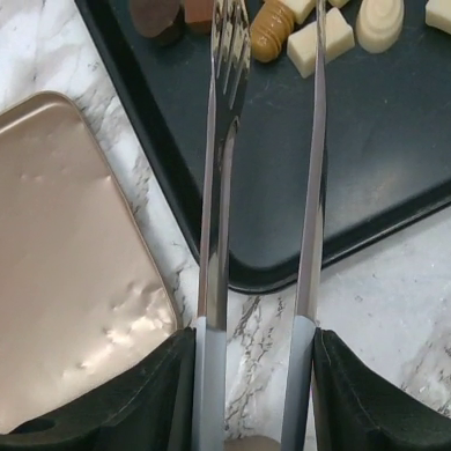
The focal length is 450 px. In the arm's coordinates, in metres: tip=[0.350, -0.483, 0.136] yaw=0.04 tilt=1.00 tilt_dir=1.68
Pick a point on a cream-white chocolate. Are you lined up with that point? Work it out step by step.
Cream-white chocolate: pixel (379, 23)
Going straight down, the gripper lands at: (287, 339)
Offset right in the picture: about 0.057 m
Offset up in the picture: about 0.178 m
Picture right, in the arm's axes = (cos(yaw), sin(yaw)) = (cos(0.04), sin(0.04)) = (0.999, 0.040)
Picture up, in the arm's axes = (-sin(yaw), cos(yaw)) = (-0.040, 0.999)
Move = offset right * picture right + offset up * picture up = 0.057 * (0.999, 0.040) + 0.178 * (-0.040, 0.999) = (0.050, 0.180) m
New position = tip + move = (0.350, -0.483) + (0.050, 0.180) = (0.400, -0.303) m
Length of the move = sqrt(0.050^2 + 0.180^2) = 0.187 m
Lined up (within 0.02 m)? 0.187 >= 0.02, so no
